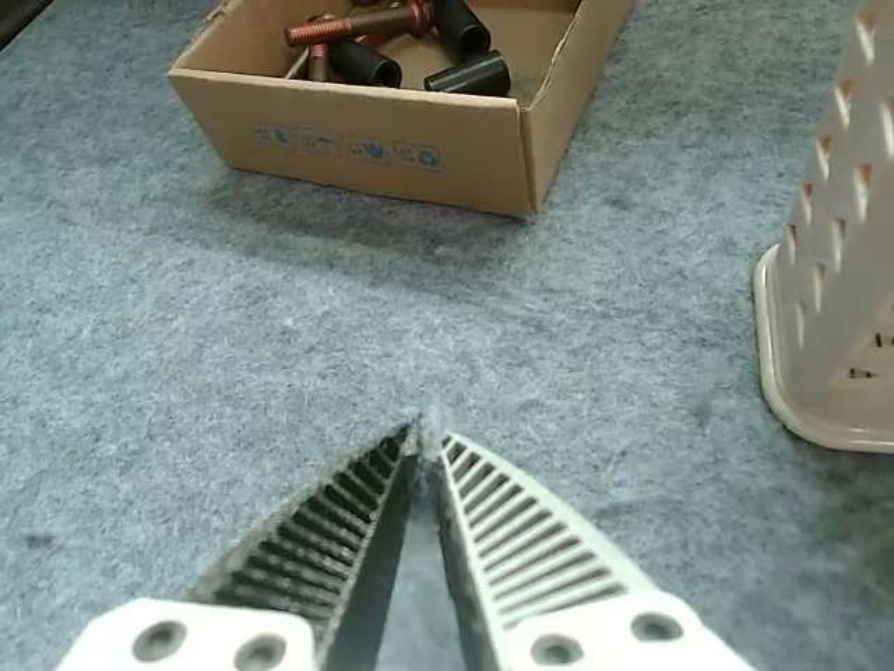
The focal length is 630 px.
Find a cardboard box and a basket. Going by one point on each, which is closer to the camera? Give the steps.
Cardboard box: at (405, 97), depth ≈ 20.9 cm
Basket: at (840, 281), depth ≈ 13.8 cm
Depths: 13.8 < 20.9
Closer to the camera: basket
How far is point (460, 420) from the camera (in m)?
0.199
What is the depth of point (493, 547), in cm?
9.8
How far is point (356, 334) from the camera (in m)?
0.225
